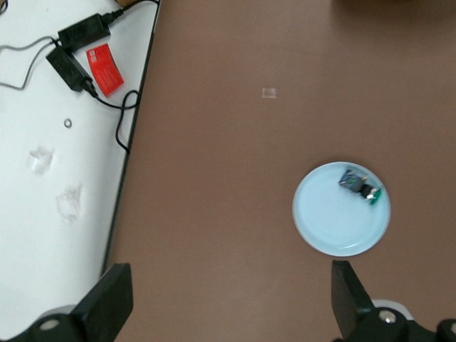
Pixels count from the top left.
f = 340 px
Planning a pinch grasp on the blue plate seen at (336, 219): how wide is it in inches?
roughly 7 inches
